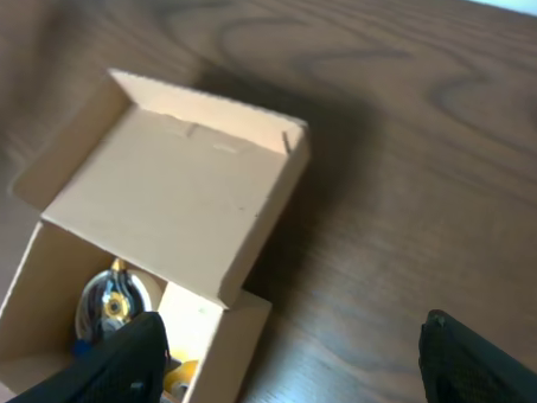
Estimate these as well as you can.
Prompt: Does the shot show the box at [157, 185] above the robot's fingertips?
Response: Yes.

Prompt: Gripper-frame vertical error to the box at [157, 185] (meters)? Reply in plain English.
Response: Move 0.046 m down.

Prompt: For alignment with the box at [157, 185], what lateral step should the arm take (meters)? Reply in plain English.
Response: 0.110 m to the left, roughly.

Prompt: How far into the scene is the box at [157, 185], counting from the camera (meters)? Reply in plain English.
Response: Depth: 0.309 m.

